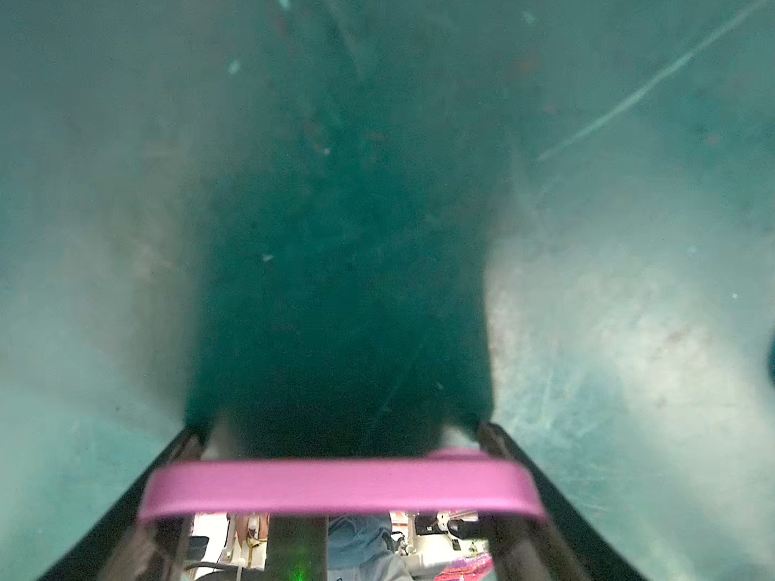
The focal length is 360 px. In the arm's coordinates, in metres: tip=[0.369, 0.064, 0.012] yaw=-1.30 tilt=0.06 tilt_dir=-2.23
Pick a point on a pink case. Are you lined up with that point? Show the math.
Pink case: pixel (453, 480)
Spot straight below the gripper: (333, 444)
Error right in the picture ≈ 0.020 m
Error up in the picture ≈ 0.027 m (measured in the arm's xy plane; from this camera angle, the point appears below the landing spot)
Picture right, in the arm's axes = (cos(yaw), sin(yaw)) = (cos(-1.30), sin(-1.30)) = (0.267, -0.964)
Picture up, in the arm's axes = (-sin(yaw), cos(yaw)) = (0.964, 0.267)
Move = error right × picture right + error up × picture up = 0.020 × (0.267, -0.964) + 0.027 × (0.964, 0.267) = (0.031, -0.012) m
Target = tip + move = (0.369, 0.064) + (0.031, -0.012) = (0.400, 0.052) m
Distance to move = √(0.031² + (-0.012)²) = 0.033 m
Lined up (within 0.02 m)? 0.033 ≥ 0.02, so no
